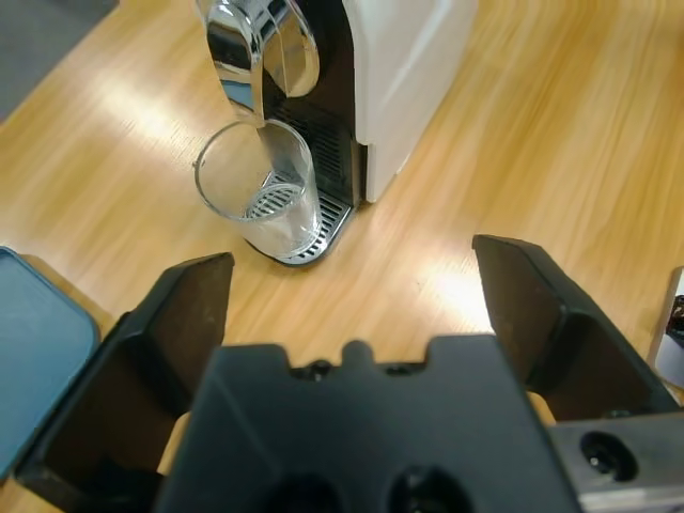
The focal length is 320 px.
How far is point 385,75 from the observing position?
0.169 metres

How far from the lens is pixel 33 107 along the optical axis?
13.68 inches

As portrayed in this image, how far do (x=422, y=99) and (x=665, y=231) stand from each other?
264 millimetres

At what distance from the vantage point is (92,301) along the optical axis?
288mm

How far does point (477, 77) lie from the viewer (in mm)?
347

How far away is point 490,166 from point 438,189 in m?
0.059

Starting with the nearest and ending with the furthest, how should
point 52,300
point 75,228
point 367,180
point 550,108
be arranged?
1. point 367,180
2. point 52,300
3. point 75,228
4. point 550,108

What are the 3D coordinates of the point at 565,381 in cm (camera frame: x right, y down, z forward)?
(5.5, 2.7, 8.1)

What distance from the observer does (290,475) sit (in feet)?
0.138

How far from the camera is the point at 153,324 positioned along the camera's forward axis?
0.077 metres

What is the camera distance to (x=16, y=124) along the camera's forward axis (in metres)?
0.342

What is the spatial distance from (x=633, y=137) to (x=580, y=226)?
12.6 centimetres

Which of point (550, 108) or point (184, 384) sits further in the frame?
point (550, 108)

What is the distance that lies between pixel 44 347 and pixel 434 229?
0.368 meters

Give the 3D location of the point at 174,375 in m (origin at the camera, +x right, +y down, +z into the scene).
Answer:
(-0.046, 0.026, 0.083)

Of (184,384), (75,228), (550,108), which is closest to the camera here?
(184,384)

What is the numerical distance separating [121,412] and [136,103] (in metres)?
0.398

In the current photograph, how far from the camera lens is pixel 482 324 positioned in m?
0.277

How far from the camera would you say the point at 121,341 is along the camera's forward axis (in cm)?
7.2

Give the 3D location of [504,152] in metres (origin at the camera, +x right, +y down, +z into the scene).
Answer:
(0.158, -0.126, 0.321)

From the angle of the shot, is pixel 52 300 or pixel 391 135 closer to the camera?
pixel 391 135

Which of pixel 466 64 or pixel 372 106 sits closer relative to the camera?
pixel 372 106

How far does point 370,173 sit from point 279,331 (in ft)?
0.504
